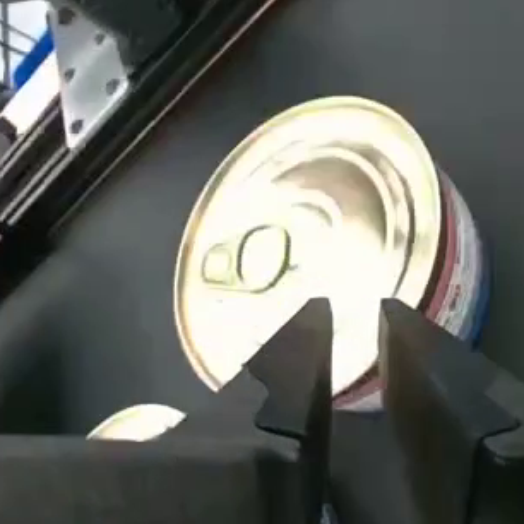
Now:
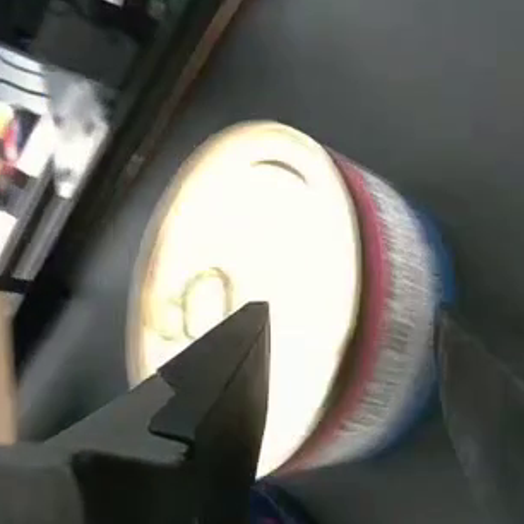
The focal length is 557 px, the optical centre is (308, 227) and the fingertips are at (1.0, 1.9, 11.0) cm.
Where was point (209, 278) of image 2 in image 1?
[270, 232]
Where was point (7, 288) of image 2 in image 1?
out of view
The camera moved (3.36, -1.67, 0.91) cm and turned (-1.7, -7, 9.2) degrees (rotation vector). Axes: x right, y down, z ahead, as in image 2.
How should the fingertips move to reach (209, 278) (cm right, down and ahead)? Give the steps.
Match in image 1: (270, 232)
Lens distortion: small
Without the rotation = (270, 232) rotated by (1.7, 7, -9.2) degrees = (338, 216)
Shift in x = 338 − 209 = 129 px
Pixels from centre = 338 − 308 = 30 px
Depth = (focal length × move right − pixels from centre × move ahead) / shift = (557 × 3.36 − 30 × 0.91) / 129 = (1871.52 − 27.3) / 129 = 1844.22 / 129 = 14.3 cm
Right of the camera = (x − centre x) × depth / focal length = (209 − 308) × 14.3 / 557 = -2.5 cm
Down from the camera = (y − centre y) × depth / focal length = (278 − 227) × 14.3 / 557 = 1.3 cm
Offset = (right, down, depth) − fingertips = (-2.5, 1.3, 14.3) − (1.0, 1.9, 11.0) = (-3.5, -0.6, 3.3) cm
Between the fingers? no
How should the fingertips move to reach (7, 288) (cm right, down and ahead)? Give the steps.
Match in image 1: out of view, so can't triangulate
Depth ≈ 29.7 cm
Right of the camera ≈ -16.2 cm
Down from the camera ≈ 3.3 cm
Offset = (right, down, depth) − fingertips = (-16.2, 3.3, 29.7) − (1.0, 1.9, 11.0) = (-17.2, 1.4, 18.7) cm
Between the fingers? no
